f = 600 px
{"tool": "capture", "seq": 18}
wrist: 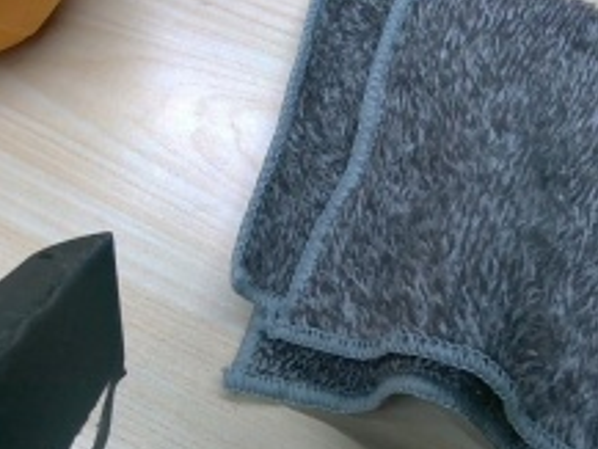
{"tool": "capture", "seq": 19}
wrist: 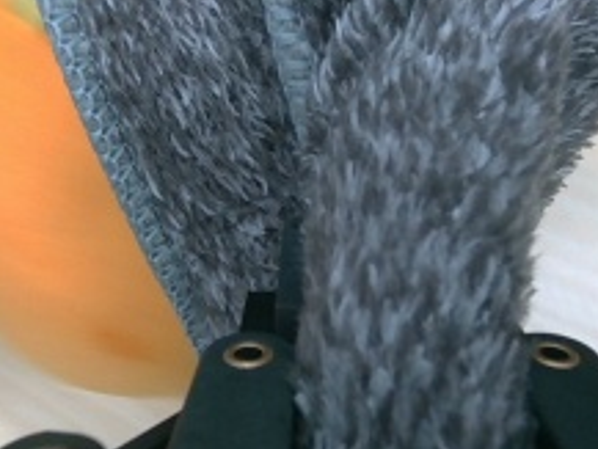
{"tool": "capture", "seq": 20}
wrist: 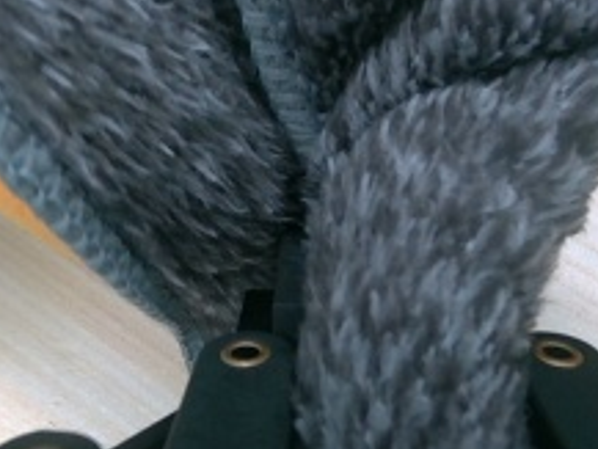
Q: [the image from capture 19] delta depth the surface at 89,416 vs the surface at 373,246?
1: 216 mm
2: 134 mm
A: 2
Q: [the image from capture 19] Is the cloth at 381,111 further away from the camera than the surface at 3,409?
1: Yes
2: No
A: 2
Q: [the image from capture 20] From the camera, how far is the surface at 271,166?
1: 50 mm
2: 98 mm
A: 2
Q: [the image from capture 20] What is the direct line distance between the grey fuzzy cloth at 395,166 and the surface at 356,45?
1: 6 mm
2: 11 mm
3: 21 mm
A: 3
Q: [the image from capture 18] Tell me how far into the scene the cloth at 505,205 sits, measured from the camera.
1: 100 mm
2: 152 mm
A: 2
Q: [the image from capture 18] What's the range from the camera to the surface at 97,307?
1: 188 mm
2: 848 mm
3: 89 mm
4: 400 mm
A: 3
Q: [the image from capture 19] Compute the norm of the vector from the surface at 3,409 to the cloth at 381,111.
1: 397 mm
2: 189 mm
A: 2
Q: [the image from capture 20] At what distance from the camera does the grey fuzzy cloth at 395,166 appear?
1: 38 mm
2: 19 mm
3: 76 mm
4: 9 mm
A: 3
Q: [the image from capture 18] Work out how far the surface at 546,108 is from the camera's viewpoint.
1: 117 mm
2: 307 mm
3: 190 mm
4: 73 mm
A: 3
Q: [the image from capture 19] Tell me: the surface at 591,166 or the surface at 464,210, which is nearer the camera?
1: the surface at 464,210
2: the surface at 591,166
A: 1
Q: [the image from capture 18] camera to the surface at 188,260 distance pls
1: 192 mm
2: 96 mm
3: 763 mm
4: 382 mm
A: 1
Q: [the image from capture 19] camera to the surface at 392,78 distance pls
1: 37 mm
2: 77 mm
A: 2
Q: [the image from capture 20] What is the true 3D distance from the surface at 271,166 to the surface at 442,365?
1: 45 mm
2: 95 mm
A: 1
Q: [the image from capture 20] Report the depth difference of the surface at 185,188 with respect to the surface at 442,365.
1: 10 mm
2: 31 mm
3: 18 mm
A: 2
